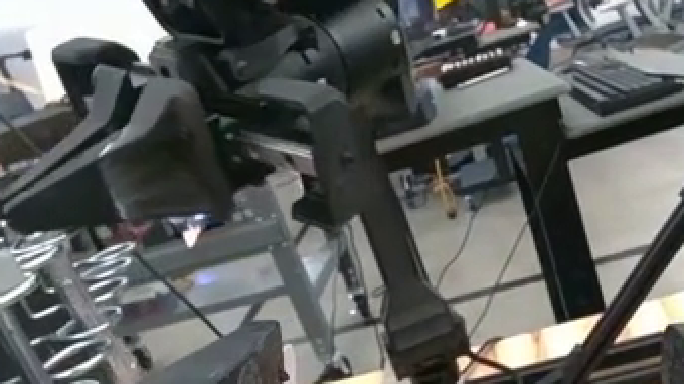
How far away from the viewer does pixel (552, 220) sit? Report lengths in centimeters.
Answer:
Approximately 121.4 centimeters.
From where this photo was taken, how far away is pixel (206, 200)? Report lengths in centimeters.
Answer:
Close to 28.8 centimeters.
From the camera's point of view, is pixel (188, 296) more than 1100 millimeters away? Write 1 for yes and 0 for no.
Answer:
1
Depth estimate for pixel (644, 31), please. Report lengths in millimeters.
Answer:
Around 4973 millimeters.
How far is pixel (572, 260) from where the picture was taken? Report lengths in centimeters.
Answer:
Close to 122.7 centimeters.
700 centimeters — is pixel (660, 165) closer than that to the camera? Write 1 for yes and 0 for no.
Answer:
1
